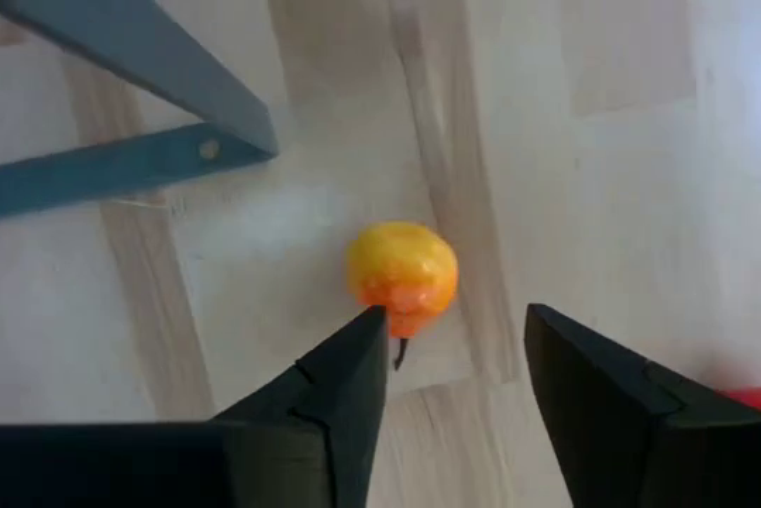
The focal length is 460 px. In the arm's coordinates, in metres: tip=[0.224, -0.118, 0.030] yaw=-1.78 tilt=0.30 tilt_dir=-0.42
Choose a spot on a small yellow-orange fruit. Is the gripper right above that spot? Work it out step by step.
Small yellow-orange fruit: at (402, 271)
Going straight down, the gripper lands at: (453, 307)
Offset right in the image ~ -0.015 m
Offset up in the image ~ 0.011 m
Image right, in the arm's axes = (cos(yaw), sin(yaw)) = (cos(-1.78), sin(-1.78)) = (-0.208, -0.978)
Image up, in the arm's axes = (-sin(yaw), cos(yaw)) = (0.978, -0.208)
Move = offset right * image right + offset up * image up = -0.015 * (-0.208, -0.978) + 0.011 * (0.978, -0.208) = (0.014, 0.012) m
Target = tip + move = (0.224, -0.118) + (0.014, 0.012) = (0.238, -0.106) m
Distance to move = sqrt(0.014**2 + 0.012**2) = 0.018 m
Lined up (within 0.02 m)? 0.018 < 0.02, so yes
